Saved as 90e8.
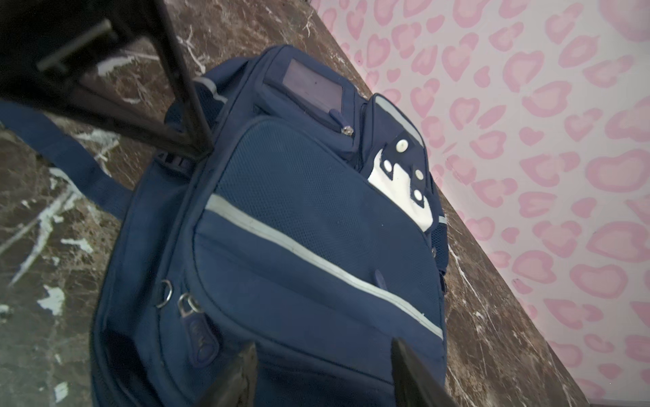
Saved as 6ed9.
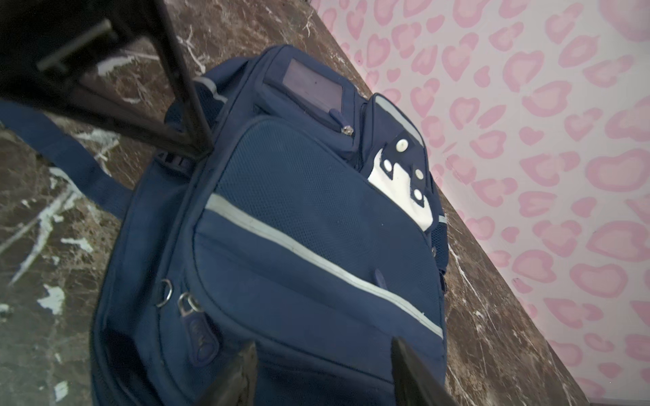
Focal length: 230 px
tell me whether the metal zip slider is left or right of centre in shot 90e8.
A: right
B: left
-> B
